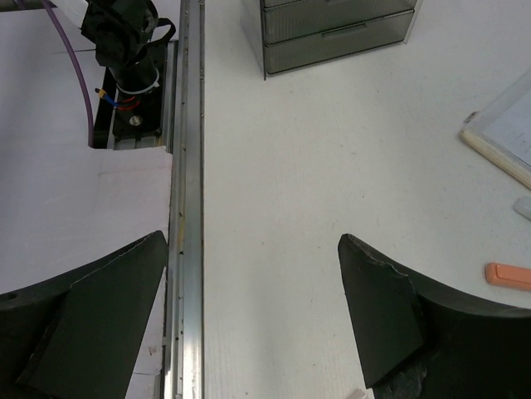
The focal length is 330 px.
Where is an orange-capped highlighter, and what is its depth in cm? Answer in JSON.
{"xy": [508, 276], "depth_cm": 33.8}
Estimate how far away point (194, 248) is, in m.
0.39
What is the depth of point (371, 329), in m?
0.11
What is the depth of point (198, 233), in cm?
39.7
